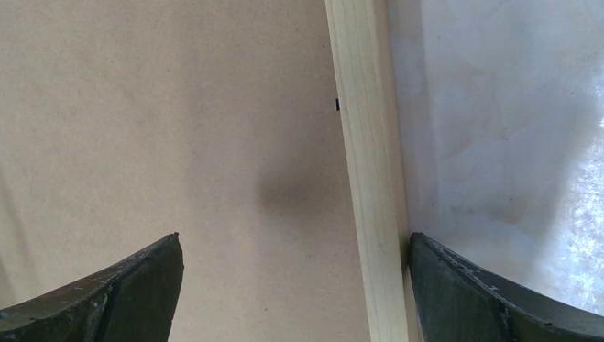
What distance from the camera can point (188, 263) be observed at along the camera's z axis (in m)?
0.20

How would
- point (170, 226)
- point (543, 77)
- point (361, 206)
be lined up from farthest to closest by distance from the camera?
point (170, 226) > point (361, 206) > point (543, 77)

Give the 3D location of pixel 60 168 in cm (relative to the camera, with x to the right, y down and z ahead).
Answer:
(-14.0, -0.2, 23.0)

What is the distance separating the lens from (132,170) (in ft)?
0.66

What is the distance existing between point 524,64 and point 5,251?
13.38 inches

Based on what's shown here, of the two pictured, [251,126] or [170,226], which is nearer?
[251,126]

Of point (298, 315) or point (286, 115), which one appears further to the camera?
point (298, 315)

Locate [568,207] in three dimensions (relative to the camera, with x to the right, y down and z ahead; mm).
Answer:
(85, 12, 124)

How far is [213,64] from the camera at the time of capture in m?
0.17

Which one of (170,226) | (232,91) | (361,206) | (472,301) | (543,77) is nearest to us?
(472,301)

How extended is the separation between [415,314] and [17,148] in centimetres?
25.0

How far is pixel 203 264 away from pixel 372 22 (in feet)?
0.45

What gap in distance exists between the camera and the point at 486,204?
0.443ft

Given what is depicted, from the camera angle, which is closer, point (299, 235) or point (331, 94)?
point (331, 94)

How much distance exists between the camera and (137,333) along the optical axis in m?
0.10

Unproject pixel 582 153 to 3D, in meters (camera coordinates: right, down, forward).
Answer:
(0.086, -0.005, 0.119)

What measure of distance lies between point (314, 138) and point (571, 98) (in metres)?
0.09

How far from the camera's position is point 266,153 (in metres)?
0.16

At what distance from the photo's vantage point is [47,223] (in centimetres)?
25.3

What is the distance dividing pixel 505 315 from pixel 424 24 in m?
0.09

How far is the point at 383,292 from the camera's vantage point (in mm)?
146

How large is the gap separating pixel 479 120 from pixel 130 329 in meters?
0.12

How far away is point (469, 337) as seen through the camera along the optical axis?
9.4 centimetres
